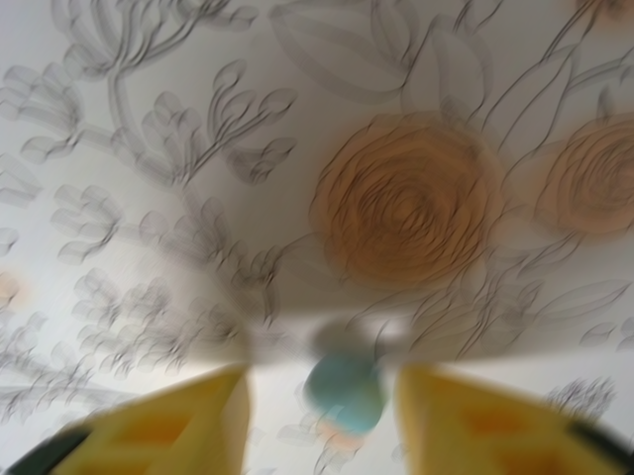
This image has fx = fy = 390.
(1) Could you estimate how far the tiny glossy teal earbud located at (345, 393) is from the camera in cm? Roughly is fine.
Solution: 9
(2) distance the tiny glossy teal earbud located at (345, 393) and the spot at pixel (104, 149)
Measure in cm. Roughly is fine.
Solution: 7
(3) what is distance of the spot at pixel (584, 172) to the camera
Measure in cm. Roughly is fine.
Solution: 8
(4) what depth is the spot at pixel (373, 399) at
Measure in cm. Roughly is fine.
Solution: 9
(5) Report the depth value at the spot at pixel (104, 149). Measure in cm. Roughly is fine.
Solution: 8
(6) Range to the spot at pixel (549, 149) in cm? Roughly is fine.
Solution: 8
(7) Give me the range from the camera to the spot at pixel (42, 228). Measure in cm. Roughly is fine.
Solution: 8
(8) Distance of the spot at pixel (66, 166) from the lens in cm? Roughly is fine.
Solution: 8
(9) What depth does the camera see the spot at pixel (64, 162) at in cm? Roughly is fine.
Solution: 8
